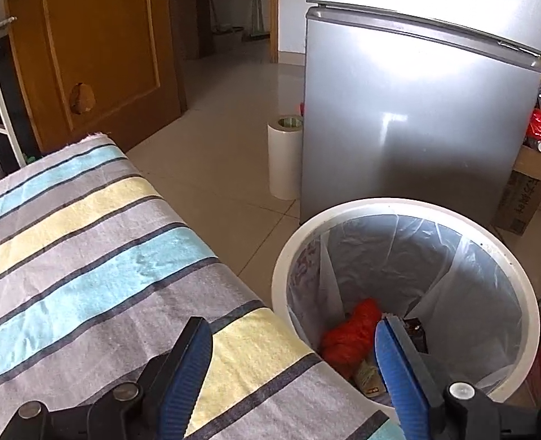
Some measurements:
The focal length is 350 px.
What's the length of the vector from the surface at 157,277 to the surface at 276,194? Measure in cm. Digits only.
93.2
How far off is the surface at 337,72 from whoever took this picture? Measure in cm. Digits only.
65.3
Is the separation between the surface at 157,277 and the camera under 55 centimeters?
yes
Which one is deeper in the image, the surface at 256,237 or the surface at 354,439?
surface at 256,237
The surface at 276,194 and the surface at 211,108: which of them is farther from the lens?
surface at 211,108
Roughly how far is the surface at 256,237 from the surface at 337,72 in the actual scene? Measure in cm. Digits only.
53.0
Range to the surface at 393,310? Measure in cm. Digits only.
42.5
